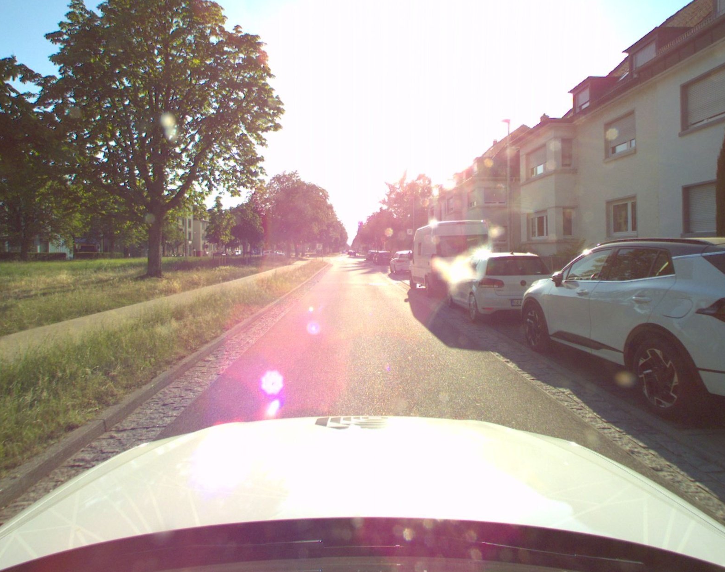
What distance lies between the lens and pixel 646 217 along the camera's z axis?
15.6m

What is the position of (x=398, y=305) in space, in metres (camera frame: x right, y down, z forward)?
(0.96, 0.48, 12.32)

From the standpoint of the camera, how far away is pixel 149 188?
17.9 metres

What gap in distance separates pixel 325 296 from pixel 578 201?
12664mm

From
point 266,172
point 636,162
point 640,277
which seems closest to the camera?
point 640,277

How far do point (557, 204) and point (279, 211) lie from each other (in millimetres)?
38497

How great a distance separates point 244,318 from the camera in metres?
9.54

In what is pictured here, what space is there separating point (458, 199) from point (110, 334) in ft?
122

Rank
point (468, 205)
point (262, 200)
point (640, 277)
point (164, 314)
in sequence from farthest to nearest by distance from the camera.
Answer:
point (262, 200)
point (468, 205)
point (164, 314)
point (640, 277)

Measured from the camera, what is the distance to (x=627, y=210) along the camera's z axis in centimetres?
1729

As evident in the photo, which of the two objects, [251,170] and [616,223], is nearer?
[251,170]

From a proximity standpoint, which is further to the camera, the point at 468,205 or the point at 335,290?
the point at 468,205

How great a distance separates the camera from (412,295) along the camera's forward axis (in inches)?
611

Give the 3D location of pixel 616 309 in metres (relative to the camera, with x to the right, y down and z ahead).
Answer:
(2.66, 0.23, 4.86)

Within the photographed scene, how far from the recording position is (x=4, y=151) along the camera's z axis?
313 inches

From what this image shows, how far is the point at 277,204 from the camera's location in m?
56.4

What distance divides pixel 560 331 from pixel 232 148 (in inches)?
604

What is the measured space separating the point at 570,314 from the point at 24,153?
9959 millimetres

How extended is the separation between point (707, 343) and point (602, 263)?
1.75m

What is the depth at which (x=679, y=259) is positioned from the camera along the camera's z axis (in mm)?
4246

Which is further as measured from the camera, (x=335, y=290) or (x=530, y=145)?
(x=530, y=145)

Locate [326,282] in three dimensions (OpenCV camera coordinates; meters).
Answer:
(-1.84, -0.24, 22.41)

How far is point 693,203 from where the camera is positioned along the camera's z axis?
1366cm
